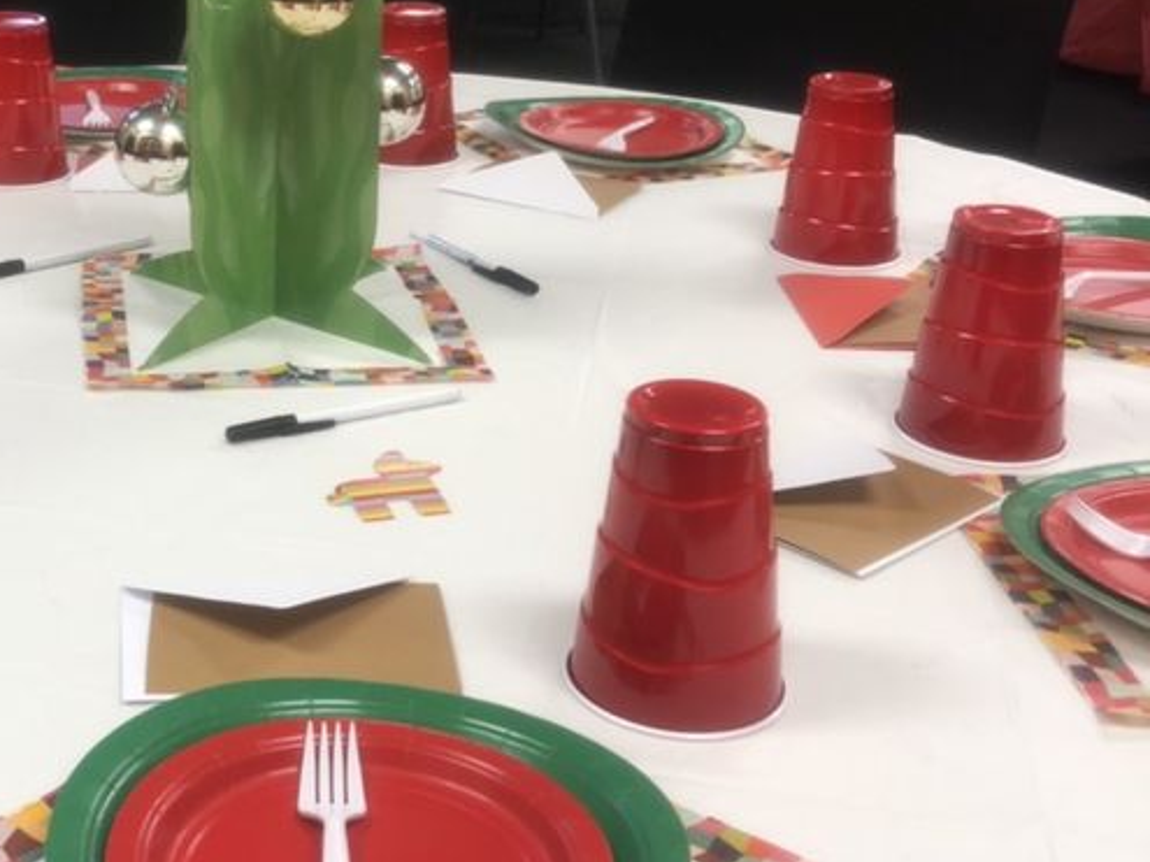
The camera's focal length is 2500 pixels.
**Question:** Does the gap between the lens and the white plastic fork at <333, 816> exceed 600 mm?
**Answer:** yes

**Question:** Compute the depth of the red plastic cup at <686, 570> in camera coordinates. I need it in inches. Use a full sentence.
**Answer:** From the viewpoint of this photo, the red plastic cup at <686, 570> is 37.9 in away.

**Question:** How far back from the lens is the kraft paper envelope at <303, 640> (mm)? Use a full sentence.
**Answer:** The kraft paper envelope at <303, 640> appears at a camera distance of 1030 mm.

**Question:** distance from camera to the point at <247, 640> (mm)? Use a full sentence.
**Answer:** From where the picture was taken, the point at <247, 640> is about 1029 mm away.

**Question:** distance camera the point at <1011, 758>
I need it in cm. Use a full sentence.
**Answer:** The camera sees the point at <1011, 758> at a depth of 96.0 cm.

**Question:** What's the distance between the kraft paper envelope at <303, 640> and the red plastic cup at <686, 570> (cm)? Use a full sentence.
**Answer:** The real-world distance between the kraft paper envelope at <303, 640> and the red plastic cup at <686, 570> is approximately 16.7 cm.

